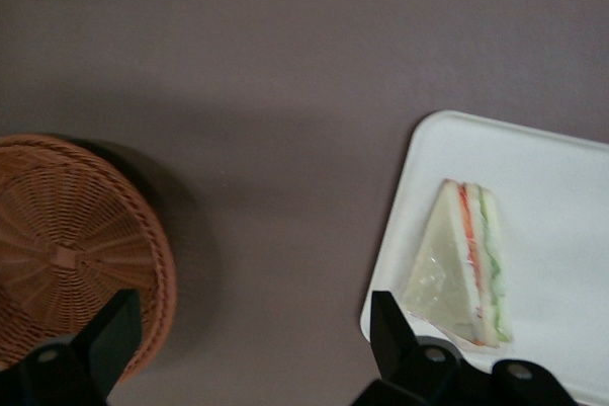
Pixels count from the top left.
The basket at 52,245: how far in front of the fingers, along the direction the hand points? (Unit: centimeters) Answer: roughly 27.8 cm
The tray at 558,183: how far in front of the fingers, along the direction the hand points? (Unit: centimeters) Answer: roughly 21.8 cm
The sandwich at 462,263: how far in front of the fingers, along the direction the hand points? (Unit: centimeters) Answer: roughly 20.1 cm
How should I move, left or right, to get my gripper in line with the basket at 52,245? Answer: left
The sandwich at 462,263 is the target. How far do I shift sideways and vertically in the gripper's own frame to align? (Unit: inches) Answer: right 7.1 in / down 2.9 in
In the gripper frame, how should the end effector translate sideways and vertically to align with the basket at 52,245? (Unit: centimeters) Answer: left 25.9 cm / down 8.3 cm
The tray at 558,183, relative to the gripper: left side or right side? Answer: right
